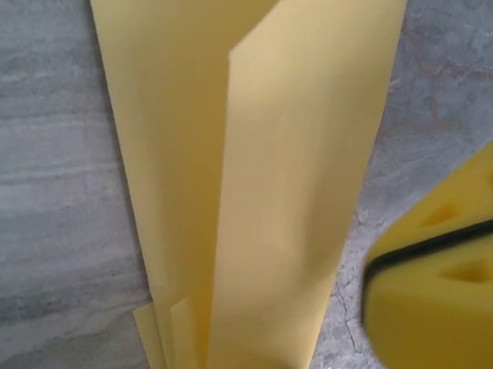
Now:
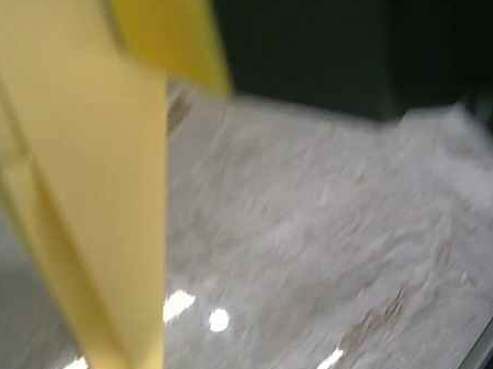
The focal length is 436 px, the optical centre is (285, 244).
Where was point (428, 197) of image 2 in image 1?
out of view
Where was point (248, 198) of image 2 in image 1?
hidden
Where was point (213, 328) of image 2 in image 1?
out of view
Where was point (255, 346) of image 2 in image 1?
out of view
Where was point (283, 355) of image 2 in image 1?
out of view
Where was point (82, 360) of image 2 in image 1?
out of view
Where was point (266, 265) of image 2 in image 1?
hidden
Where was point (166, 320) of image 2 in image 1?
out of view
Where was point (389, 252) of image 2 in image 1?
out of view
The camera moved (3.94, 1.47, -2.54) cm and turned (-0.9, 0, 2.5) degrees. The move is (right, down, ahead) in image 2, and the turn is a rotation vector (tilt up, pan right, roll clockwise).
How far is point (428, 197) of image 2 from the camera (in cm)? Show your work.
Match in image 1: out of view, so can't triangulate
Estimated depth: about 22.4 cm
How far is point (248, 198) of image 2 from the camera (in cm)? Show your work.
Match in image 1: hidden, so can't triangulate
Estimated depth: about 14.3 cm
